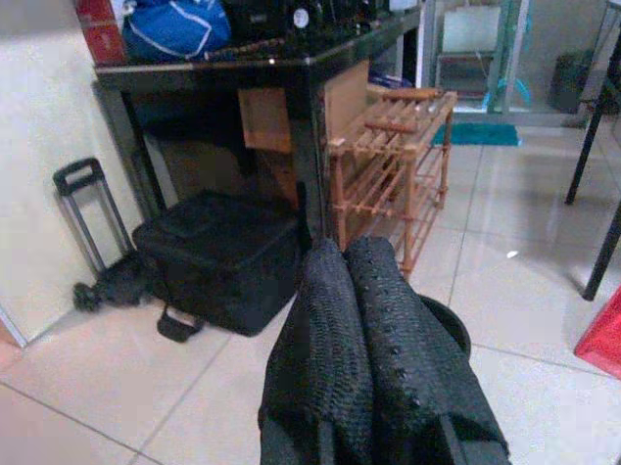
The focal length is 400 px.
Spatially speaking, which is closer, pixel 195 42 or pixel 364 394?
pixel 364 394

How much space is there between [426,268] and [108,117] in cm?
108.5

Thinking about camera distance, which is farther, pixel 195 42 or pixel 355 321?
pixel 195 42

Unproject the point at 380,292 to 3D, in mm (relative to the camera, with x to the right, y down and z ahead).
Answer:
(13, 11, 71)

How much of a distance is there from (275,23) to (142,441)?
44.71 inches

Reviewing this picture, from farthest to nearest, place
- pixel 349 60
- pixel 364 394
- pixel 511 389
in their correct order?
1. pixel 349 60
2. pixel 511 389
3. pixel 364 394

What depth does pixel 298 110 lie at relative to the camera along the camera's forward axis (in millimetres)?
952

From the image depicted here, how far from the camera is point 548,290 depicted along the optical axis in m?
1.09

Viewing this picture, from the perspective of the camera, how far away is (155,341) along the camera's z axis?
1055 mm

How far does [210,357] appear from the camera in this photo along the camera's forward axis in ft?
3.26

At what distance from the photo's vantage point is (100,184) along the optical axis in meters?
1.21

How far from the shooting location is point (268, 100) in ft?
3.42

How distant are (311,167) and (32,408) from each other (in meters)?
0.88

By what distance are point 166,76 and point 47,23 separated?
32.7cm

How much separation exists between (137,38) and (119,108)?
0.23 meters

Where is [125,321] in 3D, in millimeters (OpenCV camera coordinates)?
(-526, 254, 1124)

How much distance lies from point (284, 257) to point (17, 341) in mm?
753

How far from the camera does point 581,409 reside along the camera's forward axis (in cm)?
82.2

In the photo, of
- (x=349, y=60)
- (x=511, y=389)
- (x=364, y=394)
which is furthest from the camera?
(x=349, y=60)

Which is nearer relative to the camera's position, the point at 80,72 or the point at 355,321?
the point at 355,321

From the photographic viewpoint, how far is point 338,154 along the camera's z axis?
102.3 centimetres

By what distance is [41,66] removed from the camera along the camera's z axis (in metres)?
1.03

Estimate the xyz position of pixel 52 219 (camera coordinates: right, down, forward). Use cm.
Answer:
(-72.4, -3.6, 110.4)
